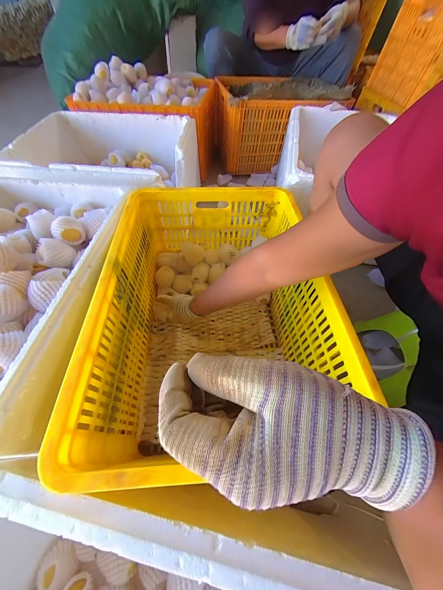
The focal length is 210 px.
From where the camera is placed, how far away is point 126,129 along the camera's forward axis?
0.890m

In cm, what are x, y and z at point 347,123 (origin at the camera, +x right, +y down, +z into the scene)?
(24.5, -33.6, 41.5)

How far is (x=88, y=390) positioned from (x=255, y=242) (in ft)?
1.922

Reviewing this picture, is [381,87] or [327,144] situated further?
[381,87]

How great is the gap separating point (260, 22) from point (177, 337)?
5.248 feet

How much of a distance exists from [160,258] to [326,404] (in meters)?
0.660

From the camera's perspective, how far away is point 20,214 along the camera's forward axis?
57.1 centimetres

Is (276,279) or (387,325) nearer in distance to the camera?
(276,279)

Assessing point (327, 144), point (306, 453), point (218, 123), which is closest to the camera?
point (306, 453)

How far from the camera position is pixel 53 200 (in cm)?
61.2

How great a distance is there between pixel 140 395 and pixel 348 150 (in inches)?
27.95

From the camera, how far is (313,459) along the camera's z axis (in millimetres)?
99

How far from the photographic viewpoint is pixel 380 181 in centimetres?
18.6

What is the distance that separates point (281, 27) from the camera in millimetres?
1124

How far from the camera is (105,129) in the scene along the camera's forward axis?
892 millimetres

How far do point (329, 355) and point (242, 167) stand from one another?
1095 millimetres

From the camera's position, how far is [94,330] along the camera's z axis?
0.327m

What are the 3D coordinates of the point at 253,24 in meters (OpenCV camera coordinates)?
(0.164, -1.372, 1.076)

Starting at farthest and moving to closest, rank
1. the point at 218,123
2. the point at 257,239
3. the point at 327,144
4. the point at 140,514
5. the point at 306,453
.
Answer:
the point at 218,123 > the point at 257,239 > the point at 327,144 > the point at 140,514 > the point at 306,453

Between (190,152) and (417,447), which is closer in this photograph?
(417,447)

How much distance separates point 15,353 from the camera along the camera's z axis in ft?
1.031

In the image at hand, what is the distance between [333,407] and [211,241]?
0.634 meters

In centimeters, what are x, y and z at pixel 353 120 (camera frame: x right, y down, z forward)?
(25.2, -33.4, 40.6)
